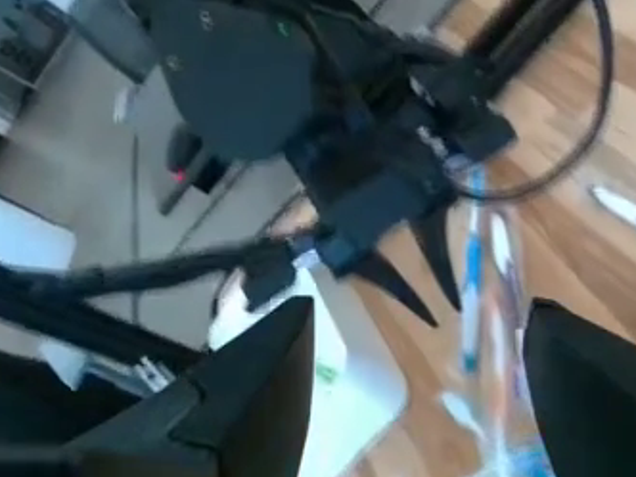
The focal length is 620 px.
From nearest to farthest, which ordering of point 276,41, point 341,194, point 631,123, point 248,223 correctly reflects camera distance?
point 276,41
point 341,194
point 631,123
point 248,223

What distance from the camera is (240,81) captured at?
26.8 cm

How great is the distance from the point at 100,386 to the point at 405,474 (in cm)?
115.7

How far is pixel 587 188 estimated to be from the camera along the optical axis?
45.8cm

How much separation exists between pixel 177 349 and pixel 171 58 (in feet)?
1.512

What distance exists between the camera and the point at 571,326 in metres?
0.089

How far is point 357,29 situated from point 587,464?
483 mm

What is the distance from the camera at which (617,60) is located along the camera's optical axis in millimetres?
491

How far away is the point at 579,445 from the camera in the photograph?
83mm

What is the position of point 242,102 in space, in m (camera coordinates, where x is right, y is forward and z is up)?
(-0.032, 0.270, 0.059)

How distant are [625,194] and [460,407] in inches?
7.74

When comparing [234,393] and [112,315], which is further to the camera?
[112,315]

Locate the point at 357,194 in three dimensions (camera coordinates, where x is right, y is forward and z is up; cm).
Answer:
(1.9, 29.7, 2.1)

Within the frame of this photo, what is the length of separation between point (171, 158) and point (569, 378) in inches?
36.75

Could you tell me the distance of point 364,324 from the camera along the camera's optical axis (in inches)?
21.74

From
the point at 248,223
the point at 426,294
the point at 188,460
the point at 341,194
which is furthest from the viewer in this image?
the point at 248,223

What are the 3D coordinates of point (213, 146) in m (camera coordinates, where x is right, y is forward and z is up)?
(-0.046, 0.278, 0.041)

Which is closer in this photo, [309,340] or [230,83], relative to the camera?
[309,340]

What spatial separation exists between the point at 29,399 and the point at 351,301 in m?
1.083

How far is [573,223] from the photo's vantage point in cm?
45.3

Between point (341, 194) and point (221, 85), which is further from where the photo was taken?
point (341, 194)

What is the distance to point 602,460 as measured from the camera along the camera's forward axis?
0.077 meters

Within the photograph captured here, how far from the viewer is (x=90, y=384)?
1458 mm
